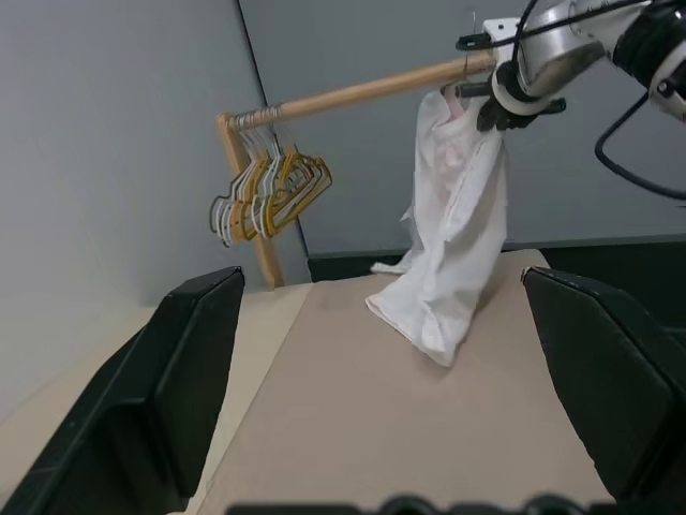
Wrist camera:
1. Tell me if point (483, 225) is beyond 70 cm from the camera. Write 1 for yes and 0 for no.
0
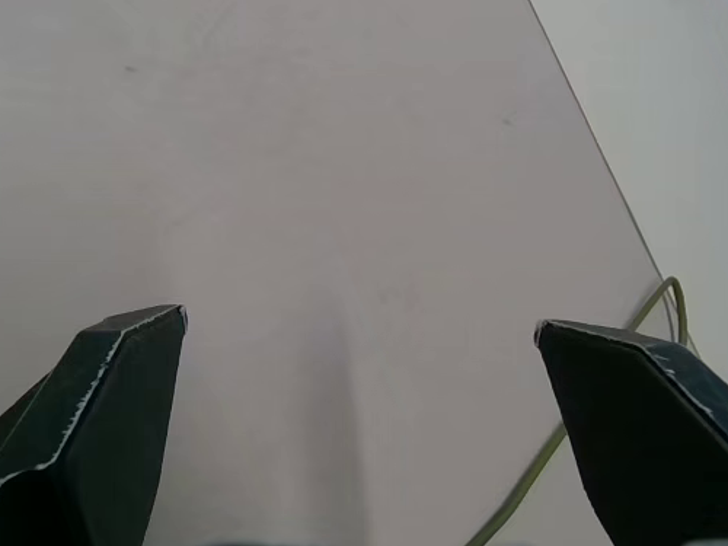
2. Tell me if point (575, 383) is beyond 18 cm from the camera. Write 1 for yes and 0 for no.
0
